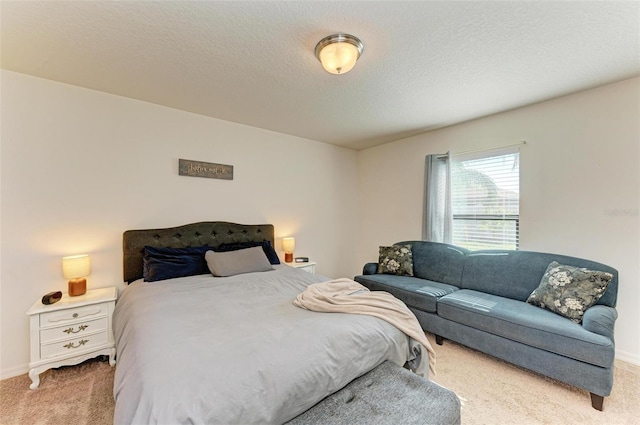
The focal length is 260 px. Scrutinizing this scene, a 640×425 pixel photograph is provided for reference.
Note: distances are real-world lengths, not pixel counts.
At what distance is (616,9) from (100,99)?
13.2 ft

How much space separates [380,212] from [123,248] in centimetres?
359

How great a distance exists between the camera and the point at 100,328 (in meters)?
2.22

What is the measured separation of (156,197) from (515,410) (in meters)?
3.64

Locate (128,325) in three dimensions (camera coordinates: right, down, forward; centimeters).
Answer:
(-119, 70, 161)

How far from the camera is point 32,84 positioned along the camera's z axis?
7.45 feet

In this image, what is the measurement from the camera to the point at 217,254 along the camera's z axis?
2.78 meters

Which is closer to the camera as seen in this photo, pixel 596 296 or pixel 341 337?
pixel 341 337

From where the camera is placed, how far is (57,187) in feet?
7.73

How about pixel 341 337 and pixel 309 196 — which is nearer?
pixel 341 337

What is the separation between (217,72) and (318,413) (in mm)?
2478

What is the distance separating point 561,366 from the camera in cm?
190

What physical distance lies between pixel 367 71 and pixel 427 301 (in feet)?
7.48

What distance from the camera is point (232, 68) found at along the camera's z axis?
7.00 feet

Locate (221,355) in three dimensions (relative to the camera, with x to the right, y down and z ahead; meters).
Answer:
(-0.44, 0.64, 1.16)

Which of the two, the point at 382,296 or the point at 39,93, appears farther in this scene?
the point at 39,93

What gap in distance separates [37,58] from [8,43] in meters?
0.18

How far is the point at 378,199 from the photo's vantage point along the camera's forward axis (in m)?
4.56

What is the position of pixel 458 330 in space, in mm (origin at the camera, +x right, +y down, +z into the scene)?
(1310, 1116, 2461)

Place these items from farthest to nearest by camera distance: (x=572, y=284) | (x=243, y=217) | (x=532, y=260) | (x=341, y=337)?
1. (x=243, y=217)
2. (x=532, y=260)
3. (x=572, y=284)
4. (x=341, y=337)

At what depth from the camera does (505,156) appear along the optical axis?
307cm

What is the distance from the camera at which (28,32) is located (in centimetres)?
172

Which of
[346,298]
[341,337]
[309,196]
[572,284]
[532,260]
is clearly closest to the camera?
[341,337]
